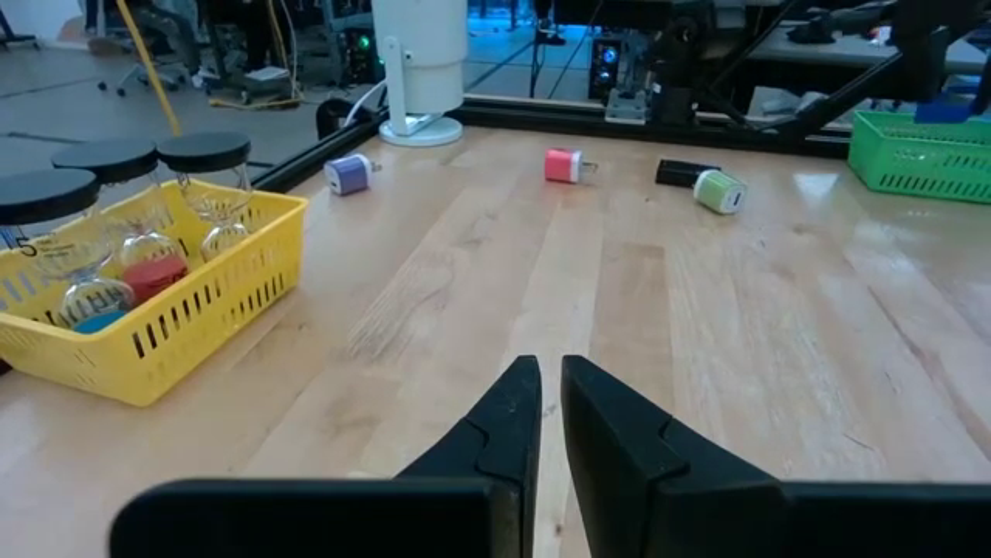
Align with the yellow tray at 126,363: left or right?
left

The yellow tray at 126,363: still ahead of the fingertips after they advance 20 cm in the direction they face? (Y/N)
N

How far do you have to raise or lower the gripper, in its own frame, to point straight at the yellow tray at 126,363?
5.5 cm down

